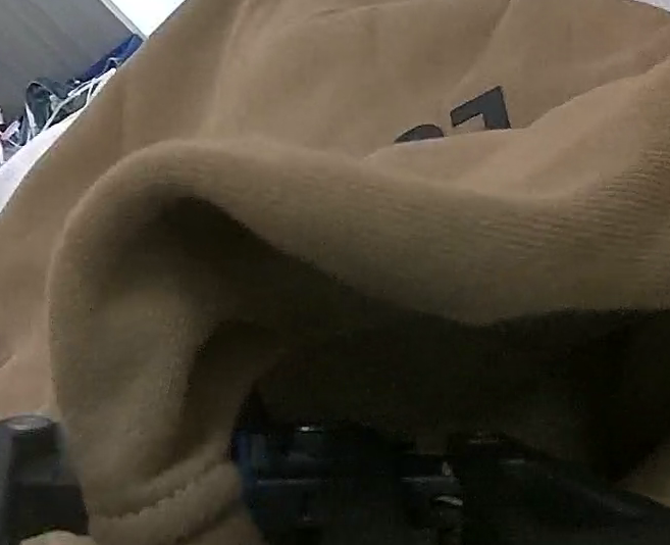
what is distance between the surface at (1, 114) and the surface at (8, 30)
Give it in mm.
Roughly 198 millimeters.
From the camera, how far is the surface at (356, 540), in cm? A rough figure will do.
Estimated at 7 centimeters.
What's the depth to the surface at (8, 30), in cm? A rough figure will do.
140 centimeters, roughly.
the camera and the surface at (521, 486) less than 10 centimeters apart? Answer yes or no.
Yes
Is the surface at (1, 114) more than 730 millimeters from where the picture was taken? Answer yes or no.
Yes
